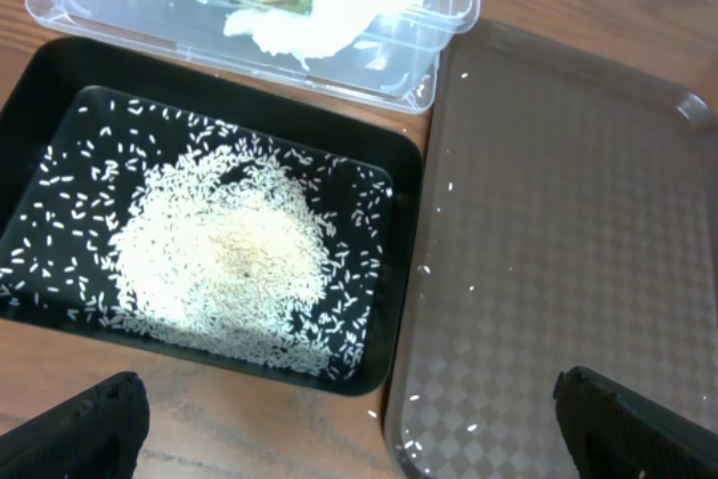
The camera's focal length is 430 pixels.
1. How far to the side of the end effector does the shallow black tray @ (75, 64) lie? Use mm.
191 millimetres left
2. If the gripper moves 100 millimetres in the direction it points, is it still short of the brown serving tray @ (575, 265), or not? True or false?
True
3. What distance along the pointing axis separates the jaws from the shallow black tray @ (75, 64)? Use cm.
25.2 centimetres
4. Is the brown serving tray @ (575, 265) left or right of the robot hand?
Right
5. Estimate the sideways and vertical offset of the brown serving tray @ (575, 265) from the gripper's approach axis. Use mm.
189 millimetres right, 105 millimetres down
